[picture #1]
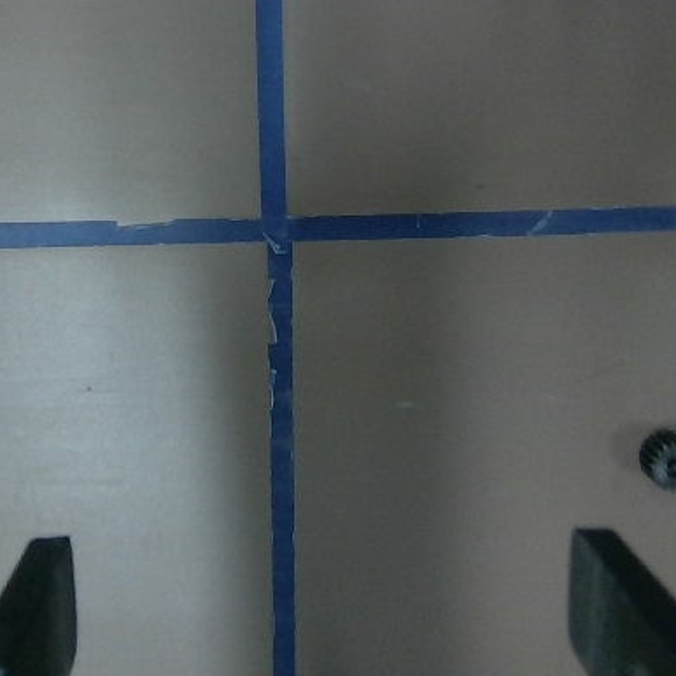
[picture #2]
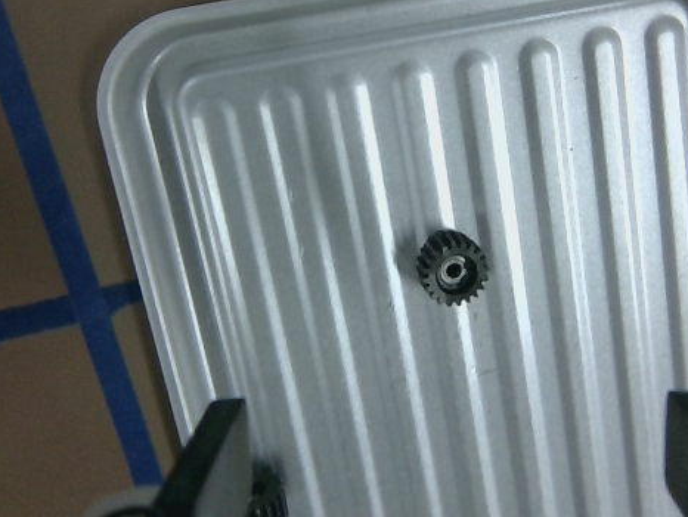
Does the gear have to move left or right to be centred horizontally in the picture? left
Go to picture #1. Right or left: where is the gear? right
